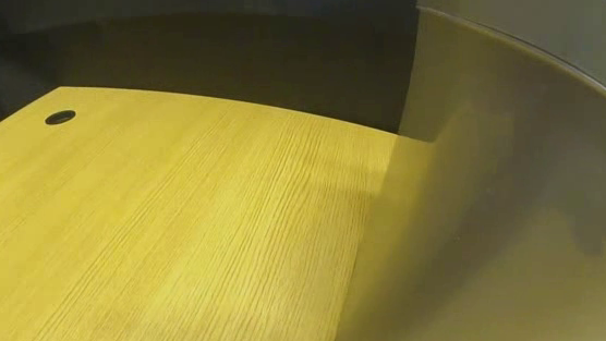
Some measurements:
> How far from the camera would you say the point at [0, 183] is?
12.0 in.
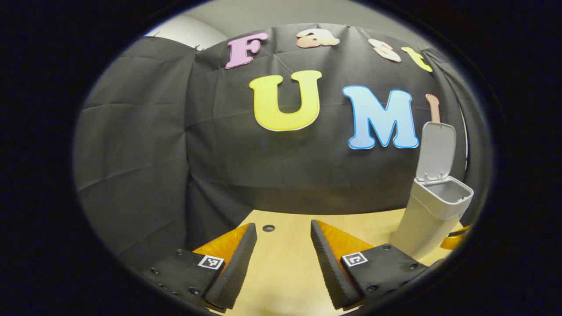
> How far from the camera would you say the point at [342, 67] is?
18.6 in.
